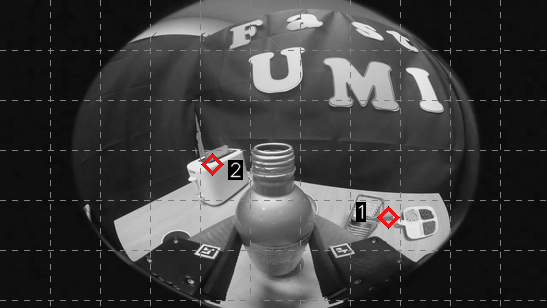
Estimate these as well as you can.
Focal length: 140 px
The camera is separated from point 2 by 41 cm.
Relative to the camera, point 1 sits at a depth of 16 cm.
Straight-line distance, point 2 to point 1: 48 cm.
